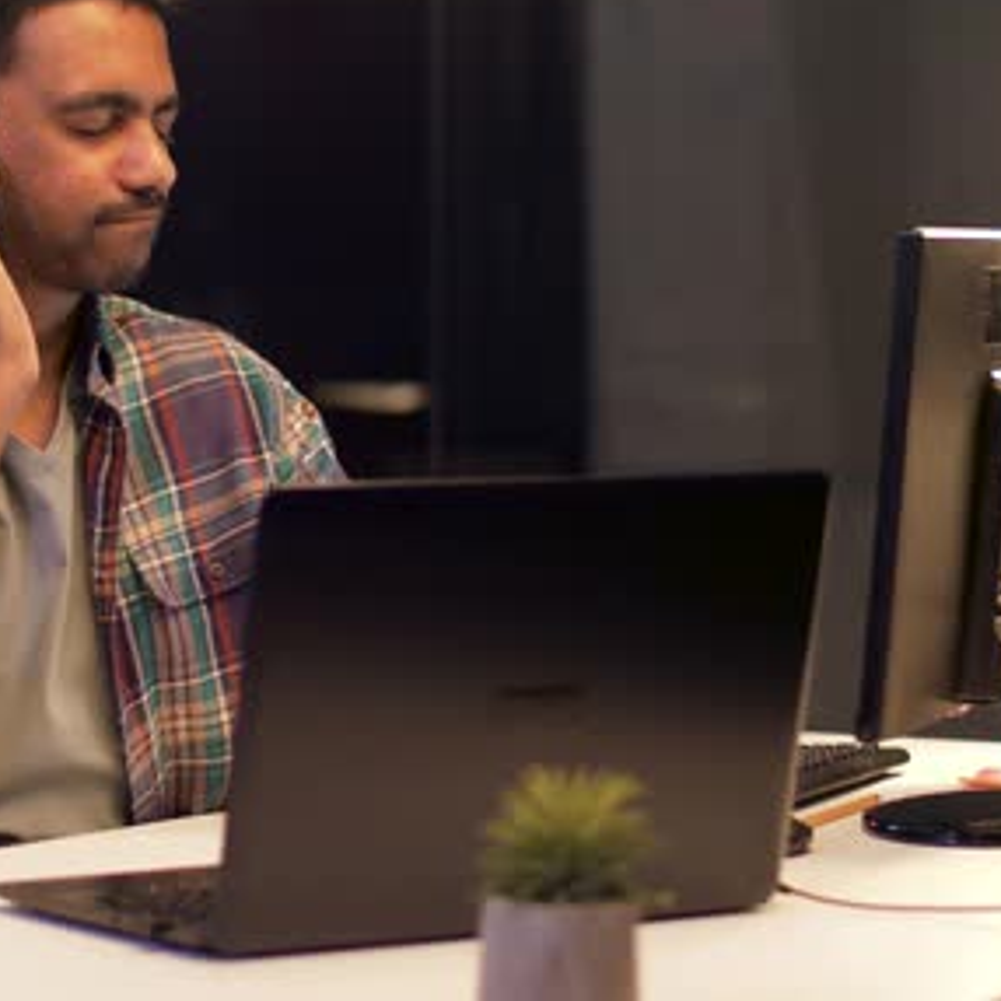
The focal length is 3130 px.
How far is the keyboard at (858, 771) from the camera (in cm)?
243.0
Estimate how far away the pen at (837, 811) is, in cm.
231.1
